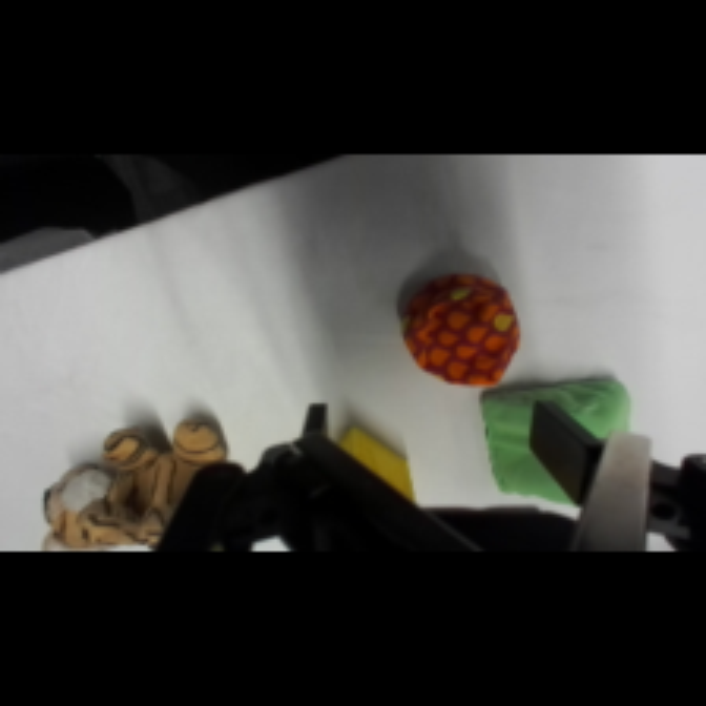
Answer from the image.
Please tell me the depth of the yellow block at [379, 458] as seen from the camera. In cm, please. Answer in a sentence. The yellow block at [379, 458] has a depth from the camera of 28.3cm.
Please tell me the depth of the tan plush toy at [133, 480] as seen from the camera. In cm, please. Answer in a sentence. The tan plush toy at [133, 480] has a depth from the camera of 27.8cm.
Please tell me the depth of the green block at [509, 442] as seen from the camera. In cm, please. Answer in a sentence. The green block at [509, 442] has a depth from the camera of 27.7cm.
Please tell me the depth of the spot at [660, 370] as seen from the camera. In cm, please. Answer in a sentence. The spot at [660, 370] has a depth from the camera of 27.4cm.
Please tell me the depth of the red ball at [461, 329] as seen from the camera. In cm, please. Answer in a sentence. The red ball at [461, 329] has a depth from the camera of 23.2cm.
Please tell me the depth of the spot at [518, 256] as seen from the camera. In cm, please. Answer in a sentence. The spot at [518, 256] has a depth from the camera of 25.8cm.
